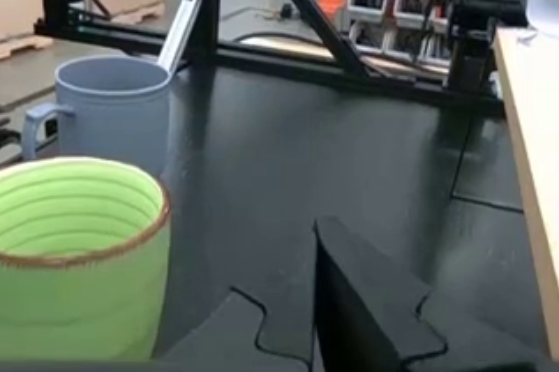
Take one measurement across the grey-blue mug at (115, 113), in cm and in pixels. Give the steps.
Actual size ~ 9.1 cm
Edges: (47, 104), (168, 120)
Size in pixels = sqrt((168 - 47)**2 + (120 - 104)**2) = 122 px
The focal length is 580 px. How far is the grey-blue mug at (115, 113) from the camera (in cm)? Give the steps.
Depth = focal length * actual size / size in pixels = 580 * 9.1 / 122 = 43.3 cm
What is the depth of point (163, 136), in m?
0.465
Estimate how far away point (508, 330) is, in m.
0.358
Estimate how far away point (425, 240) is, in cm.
44.9
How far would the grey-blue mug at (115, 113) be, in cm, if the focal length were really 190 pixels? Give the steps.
Depth = focal length * actual size / size in pixels = 190 * 9.1 / 122 = 14.2 cm
